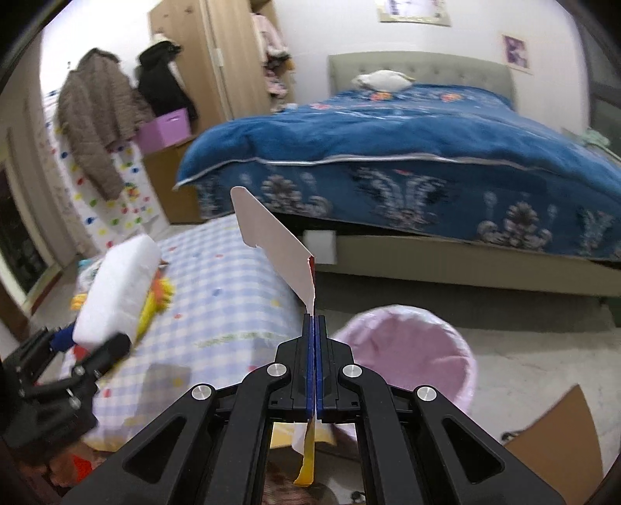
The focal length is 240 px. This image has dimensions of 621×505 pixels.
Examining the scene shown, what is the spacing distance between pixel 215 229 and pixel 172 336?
281mm

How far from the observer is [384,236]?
0.598 metres

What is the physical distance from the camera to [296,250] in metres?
0.143

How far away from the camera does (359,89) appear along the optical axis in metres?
1.636

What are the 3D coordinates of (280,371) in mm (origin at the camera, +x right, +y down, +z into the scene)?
(-11, 37, 77)

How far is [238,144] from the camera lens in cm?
51.6

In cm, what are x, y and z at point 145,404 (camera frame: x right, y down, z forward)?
(-20.3, 16.9, 19.8)

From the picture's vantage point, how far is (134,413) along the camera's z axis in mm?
187

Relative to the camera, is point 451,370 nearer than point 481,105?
Yes

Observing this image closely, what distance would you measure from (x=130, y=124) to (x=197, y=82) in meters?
0.547

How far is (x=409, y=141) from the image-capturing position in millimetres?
405

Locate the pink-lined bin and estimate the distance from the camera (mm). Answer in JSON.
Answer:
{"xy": [411, 350], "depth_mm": 465}

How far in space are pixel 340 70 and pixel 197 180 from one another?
2.103 m

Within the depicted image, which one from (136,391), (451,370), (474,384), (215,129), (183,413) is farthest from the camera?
(215,129)

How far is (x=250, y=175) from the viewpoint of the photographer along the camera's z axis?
0.577m

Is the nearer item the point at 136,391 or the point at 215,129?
the point at 136,391

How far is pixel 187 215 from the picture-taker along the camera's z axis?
1.529 metres

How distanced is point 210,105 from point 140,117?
20.94 inches
